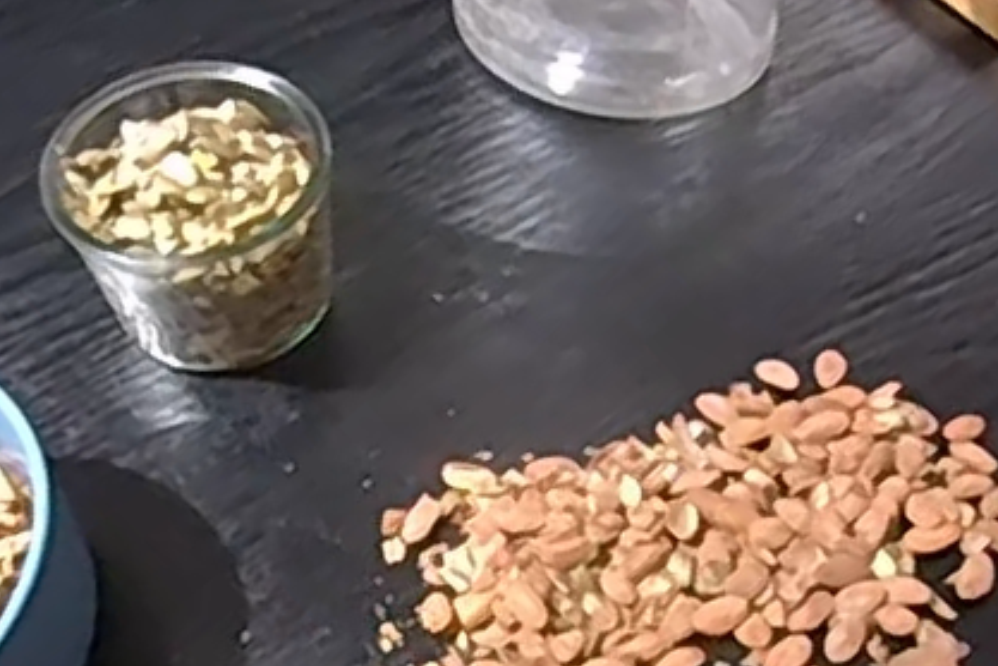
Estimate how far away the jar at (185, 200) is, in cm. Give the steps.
Endpoints: (191, 62), (191, 374)
Actual size ≈ 9.4 cm
Apparent size = 374 - 62 = 312 px
Focal length ≈ 1360 px
Depth = focal length × actual size / apparent size = 1360 × 9.4 / 312 = 41.0 cm
